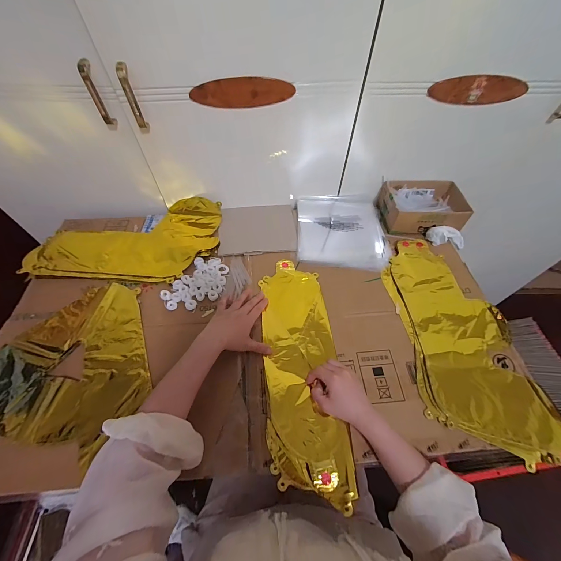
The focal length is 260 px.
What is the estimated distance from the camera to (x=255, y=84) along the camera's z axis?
1.608 feet

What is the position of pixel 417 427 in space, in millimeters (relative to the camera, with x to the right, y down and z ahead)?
(228, 245, 442)

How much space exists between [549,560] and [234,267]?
5.973ft

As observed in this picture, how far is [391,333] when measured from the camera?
1.724 feet

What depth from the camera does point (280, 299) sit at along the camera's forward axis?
0.559m

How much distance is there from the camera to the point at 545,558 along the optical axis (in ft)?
3.710

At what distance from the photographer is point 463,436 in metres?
0.436

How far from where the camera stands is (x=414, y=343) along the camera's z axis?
0.513m

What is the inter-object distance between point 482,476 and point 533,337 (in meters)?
0.440

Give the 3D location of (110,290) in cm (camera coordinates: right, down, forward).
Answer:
(-36.0, 2.0, 55.9)

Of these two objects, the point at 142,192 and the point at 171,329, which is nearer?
the point at 171,329

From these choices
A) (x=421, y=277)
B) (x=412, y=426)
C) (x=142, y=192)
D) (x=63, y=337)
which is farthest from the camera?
(x=142, y=192)

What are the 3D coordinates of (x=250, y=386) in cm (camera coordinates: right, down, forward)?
(-5.4, 18.7, 47.0)

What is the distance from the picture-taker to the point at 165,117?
55.1cm

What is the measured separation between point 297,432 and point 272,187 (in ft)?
1.881

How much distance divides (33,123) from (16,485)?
67.1 centimetres

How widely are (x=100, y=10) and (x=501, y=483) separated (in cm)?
213.0

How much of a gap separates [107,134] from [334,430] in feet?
2.390

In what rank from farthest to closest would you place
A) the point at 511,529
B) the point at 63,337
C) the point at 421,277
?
the point at 511,529, the point at 421,277, the point at 63,337

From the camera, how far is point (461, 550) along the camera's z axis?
0.316 metres

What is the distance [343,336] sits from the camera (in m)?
0.518

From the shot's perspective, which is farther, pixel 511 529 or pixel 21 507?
pixel 511 529

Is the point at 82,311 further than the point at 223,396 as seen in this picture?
Yes
